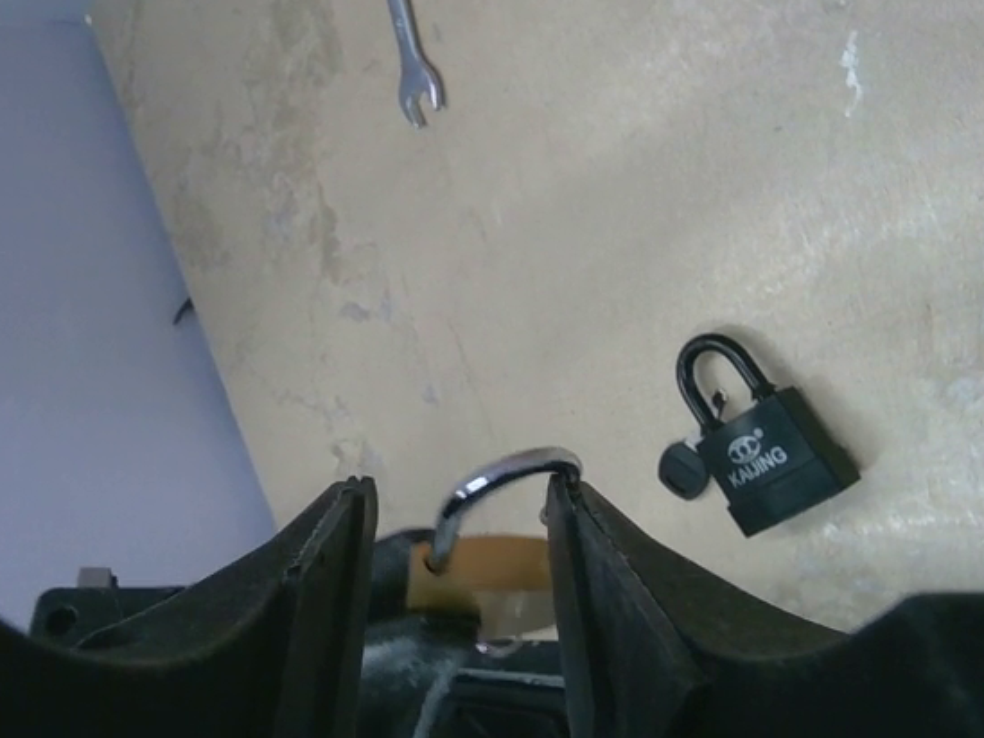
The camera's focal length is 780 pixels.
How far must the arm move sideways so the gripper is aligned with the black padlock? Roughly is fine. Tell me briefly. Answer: Close to 130mm to the right.
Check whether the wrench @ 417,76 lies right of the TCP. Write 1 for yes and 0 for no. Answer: 0
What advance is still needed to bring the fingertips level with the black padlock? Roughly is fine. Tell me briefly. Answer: Looks like 105mm.
